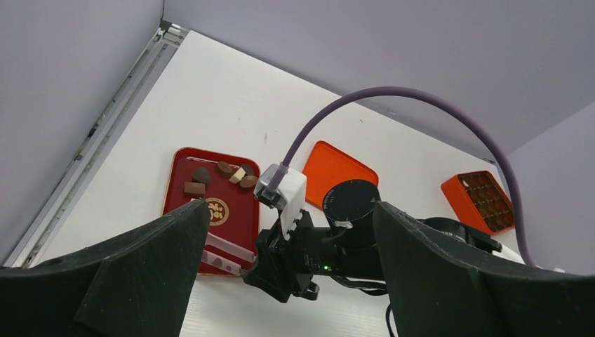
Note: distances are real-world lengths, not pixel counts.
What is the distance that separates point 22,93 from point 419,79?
2.831 ft

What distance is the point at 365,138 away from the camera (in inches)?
33.64

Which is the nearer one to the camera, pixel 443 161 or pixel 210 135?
pixel 210 135

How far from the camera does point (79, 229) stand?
45.3cm

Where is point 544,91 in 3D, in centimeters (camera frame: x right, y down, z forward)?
(70.2, -23.2, 86.9)

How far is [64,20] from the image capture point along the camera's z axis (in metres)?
0.41

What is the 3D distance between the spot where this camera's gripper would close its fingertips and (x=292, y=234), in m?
0.21

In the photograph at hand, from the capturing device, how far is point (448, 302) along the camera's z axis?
0.07 metres

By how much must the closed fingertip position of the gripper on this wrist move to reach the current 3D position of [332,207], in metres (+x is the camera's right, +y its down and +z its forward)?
(0.034, 0.017, 0.142)

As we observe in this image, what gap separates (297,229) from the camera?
1.191 feet

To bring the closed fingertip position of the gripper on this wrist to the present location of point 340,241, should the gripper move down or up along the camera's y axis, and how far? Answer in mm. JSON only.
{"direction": "down", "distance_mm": 53}

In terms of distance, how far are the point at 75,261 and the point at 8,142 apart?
436 millimetres

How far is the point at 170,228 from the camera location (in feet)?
0.34

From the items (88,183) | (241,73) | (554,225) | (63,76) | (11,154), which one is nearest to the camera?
(11,154)

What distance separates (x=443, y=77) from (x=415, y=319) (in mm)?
905

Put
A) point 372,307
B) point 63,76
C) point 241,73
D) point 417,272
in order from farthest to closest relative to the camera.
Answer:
point 241,73
point 372,307
point 63,76
point 417,272

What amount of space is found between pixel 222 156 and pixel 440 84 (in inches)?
26.05

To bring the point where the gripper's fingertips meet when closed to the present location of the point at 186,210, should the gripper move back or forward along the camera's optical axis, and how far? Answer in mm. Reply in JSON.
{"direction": "back", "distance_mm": 27}

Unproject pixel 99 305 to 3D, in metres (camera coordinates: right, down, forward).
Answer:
(-0.046, 0.030, 0.068)

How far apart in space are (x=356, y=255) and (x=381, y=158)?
1.856 feet

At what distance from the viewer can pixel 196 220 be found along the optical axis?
0.429 feet

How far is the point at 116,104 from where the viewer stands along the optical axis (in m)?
0.63

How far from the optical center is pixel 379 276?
1.006 ft

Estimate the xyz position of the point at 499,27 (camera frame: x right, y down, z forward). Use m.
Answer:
(0.483, -0.354, 0.735)

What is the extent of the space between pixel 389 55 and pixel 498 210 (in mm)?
532

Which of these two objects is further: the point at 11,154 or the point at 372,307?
the point at 372,307

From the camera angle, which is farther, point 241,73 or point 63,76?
point 241,73
